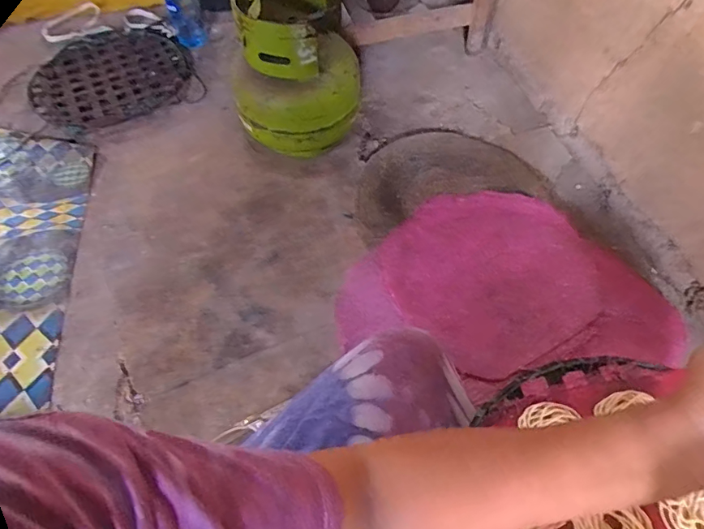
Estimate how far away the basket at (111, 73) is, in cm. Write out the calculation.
Endpoints: (30, 104), (189, 52)
Real size ≈ 37.1 cm
Size in pixels = sqrt((189 - 30)^2 + (104 - 52)^2) = 167 px
Focal length ≈ 460 px
Distance from the camera = focal length * real size / size in pixels = 460 * 37.1 / 167 = 102.2 cm
